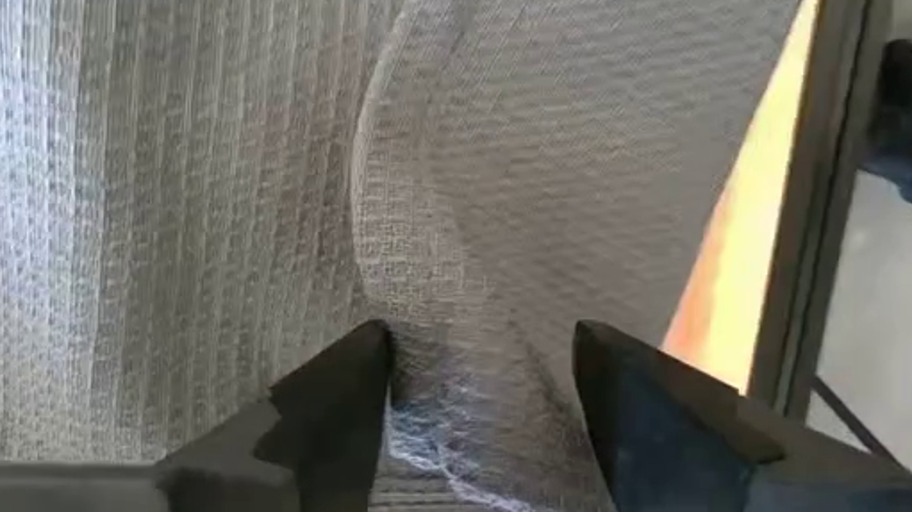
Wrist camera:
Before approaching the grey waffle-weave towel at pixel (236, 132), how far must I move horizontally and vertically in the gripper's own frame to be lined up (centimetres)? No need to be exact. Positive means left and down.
5, -4

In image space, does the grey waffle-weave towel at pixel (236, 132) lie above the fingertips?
yes

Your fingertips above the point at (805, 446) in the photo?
yes

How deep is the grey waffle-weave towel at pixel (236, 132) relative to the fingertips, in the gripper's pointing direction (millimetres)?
12

